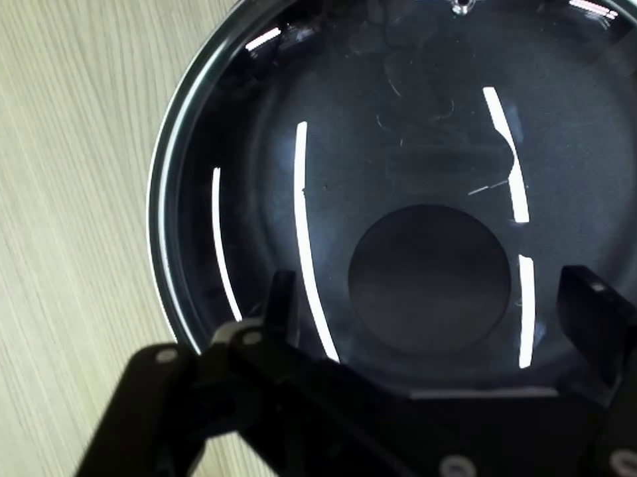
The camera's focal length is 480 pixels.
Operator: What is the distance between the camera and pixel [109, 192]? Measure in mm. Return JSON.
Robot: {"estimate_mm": 338}
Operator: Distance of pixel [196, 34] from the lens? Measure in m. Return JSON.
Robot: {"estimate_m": 0.291}
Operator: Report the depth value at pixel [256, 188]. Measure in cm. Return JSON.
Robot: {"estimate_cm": 30.0}
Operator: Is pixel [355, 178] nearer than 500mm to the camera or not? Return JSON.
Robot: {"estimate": true}
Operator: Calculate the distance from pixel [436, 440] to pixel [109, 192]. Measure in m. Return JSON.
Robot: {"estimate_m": 0.316}
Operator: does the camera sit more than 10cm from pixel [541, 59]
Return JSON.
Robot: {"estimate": true}
